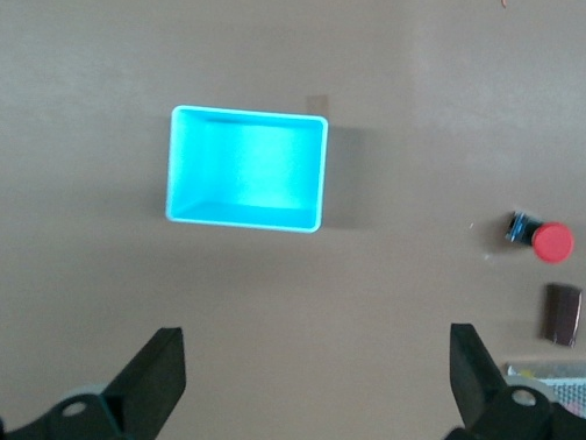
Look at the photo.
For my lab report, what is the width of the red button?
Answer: The red button measures 38mm across.
